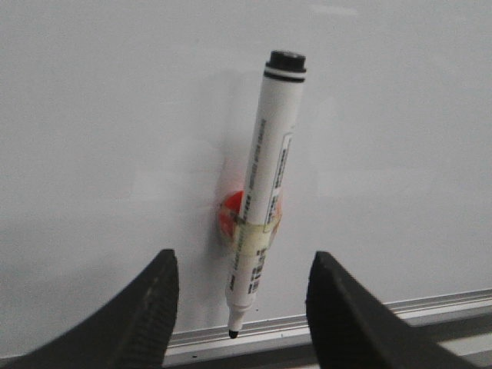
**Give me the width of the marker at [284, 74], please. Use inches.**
0.6 inches

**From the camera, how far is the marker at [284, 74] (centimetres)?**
13.3 centimetres

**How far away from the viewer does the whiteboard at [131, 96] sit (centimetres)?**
15.3 centimetres

